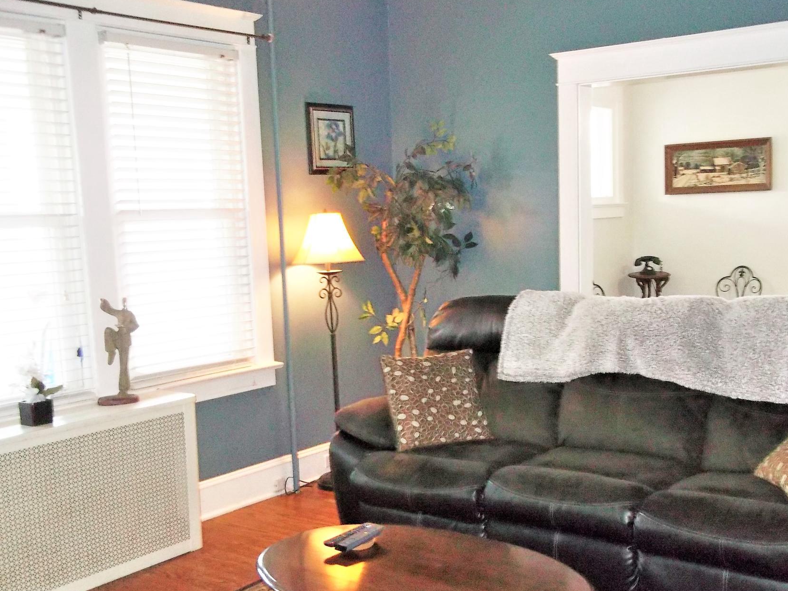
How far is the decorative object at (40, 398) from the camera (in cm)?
347.8
